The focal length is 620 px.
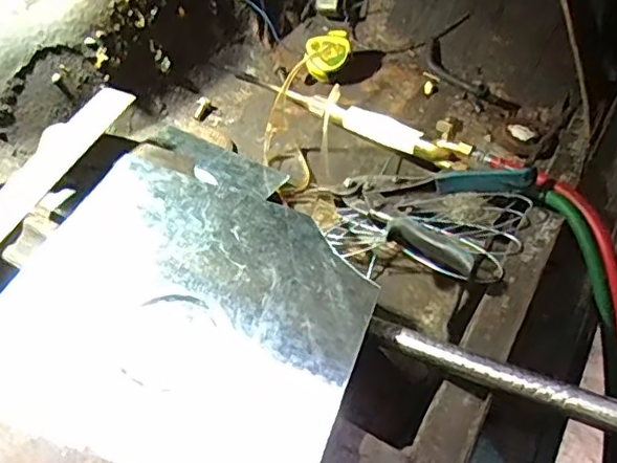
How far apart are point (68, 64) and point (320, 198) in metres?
0.31

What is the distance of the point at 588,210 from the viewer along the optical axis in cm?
59.1

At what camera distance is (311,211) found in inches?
27.04

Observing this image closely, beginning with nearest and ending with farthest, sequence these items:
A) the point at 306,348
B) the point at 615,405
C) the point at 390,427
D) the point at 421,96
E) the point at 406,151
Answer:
1. the point at 615,405
2. the point at 306,348
3. the point at 390,427
4. the point at 406,151
5. the point at 421,96

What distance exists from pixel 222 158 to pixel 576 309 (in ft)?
1.33

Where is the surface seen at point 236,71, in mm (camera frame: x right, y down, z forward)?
(-101, -223, 872)

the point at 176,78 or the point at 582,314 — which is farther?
the point at 176,78

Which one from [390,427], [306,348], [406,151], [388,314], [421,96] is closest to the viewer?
[306,348]

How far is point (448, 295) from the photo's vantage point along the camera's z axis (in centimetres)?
63.3

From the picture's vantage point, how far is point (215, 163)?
2.334 feet

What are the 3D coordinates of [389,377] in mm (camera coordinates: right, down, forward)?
(72, 130, 555)

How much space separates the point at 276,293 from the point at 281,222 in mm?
78

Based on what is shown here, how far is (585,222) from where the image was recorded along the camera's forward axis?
578 mm

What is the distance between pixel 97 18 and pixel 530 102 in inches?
22.32

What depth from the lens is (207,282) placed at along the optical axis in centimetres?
50.9

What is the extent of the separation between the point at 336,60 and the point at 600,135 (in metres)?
0.36

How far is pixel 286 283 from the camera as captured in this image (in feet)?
1.69

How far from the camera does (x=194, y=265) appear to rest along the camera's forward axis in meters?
0.52

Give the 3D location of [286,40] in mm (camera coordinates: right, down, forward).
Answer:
(-33, -284, 929)

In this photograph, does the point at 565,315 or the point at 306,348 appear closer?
the point at 306,348

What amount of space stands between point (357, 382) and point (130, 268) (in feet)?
0.72

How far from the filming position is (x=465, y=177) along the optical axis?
636 millimetres
